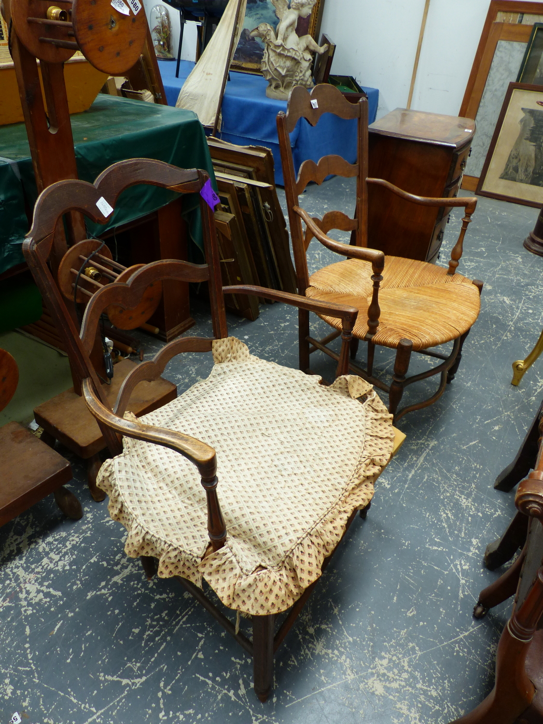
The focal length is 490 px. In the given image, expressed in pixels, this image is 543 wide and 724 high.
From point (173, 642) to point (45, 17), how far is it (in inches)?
67.7

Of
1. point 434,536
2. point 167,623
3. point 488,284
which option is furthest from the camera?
point 488,284

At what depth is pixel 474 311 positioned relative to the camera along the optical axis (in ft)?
6.23

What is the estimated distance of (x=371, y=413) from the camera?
1.36 m

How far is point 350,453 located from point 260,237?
1754 mm

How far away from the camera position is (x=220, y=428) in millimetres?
1300

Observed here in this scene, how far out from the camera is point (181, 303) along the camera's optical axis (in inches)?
99.8

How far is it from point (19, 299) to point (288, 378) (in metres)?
1.26

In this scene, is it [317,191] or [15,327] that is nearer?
[15,327]

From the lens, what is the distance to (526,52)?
4164 mm

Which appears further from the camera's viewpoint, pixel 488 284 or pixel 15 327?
pixel 488 284

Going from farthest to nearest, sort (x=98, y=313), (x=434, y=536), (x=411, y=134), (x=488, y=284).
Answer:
1. (x=488, y=284)
2. (x=411, y=134)
3. (x=434, y=536)
4. (x=98, y=313)

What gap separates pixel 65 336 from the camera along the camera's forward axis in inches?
43.0

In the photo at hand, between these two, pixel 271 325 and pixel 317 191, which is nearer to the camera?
pixel 271 325

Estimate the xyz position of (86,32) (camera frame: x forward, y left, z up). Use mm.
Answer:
(1214, 461, 823)

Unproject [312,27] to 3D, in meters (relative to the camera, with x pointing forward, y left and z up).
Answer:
(4.75, -0.40, 3.26)

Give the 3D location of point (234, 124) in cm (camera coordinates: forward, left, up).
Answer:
(443, 33, 216)

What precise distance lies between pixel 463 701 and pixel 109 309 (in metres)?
1.48

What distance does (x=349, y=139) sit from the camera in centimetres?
497

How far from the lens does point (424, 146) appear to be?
2359 millimetres

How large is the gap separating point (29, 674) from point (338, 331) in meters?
1.68

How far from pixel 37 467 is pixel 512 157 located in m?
4.61

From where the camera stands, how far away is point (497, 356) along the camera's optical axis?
261cm
